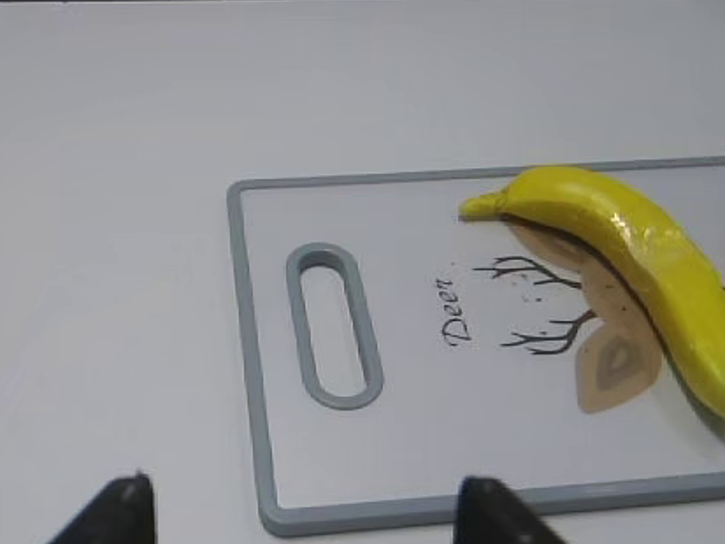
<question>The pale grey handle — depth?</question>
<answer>about 19.1 inches</answer>
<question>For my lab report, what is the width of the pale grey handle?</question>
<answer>about 1.5 inches</answer>
